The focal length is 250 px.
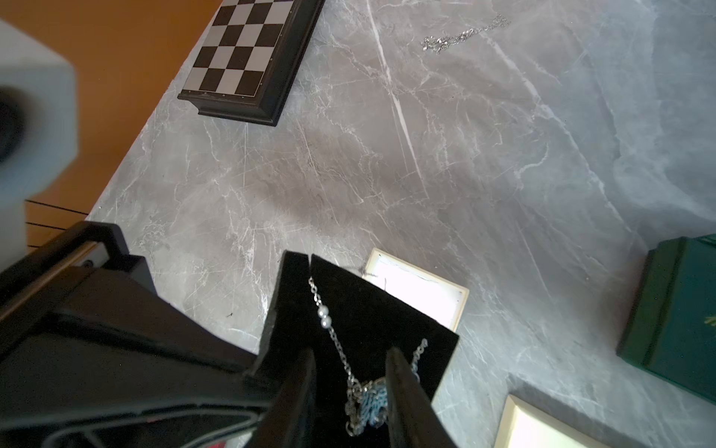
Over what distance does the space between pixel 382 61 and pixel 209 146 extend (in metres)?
0.272

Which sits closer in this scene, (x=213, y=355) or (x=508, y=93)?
(x=213, y=355)

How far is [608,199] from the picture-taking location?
21.1 centimetres

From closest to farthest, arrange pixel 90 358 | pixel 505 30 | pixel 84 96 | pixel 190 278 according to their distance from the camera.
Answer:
pixel 90 358 < pixel 505 30 < pixel 190 278 < pixel 84 96

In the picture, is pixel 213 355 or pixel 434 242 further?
pixel 434 242

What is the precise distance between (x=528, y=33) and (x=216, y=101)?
38.4cm

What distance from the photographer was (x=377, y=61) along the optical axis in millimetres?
321

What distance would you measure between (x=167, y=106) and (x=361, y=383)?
52.5 cm

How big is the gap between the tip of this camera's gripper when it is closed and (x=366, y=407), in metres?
0.017

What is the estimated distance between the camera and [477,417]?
202 mm

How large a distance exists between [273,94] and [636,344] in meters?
0.410

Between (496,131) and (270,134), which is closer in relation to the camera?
(496,131)

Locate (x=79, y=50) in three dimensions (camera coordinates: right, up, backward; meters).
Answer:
(-0.418, 0.242, -0.386)

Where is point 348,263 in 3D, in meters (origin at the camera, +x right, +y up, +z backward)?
(-0.002, -0.044, -0.266)

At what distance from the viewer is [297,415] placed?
65 mm

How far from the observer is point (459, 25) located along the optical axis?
0.298m

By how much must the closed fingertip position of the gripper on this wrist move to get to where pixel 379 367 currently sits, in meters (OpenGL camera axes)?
(0.011, -0.004, -0.003)

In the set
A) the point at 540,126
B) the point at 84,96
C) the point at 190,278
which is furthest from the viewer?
the point at 84,96

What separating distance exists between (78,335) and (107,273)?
0.019 m

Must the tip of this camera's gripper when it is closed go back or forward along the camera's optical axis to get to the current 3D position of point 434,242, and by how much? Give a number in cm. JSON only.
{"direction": "forward", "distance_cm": 15.0}

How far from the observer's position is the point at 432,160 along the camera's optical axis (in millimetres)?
266

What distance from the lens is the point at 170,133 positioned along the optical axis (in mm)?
414

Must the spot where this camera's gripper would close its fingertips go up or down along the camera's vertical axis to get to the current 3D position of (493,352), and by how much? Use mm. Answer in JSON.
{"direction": "down", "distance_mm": 54}

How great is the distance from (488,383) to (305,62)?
408 millimetres

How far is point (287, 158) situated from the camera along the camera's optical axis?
326 mm

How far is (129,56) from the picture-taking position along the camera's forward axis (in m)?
0.434

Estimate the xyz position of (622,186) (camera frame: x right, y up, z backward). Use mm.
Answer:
(229, 25, -210)
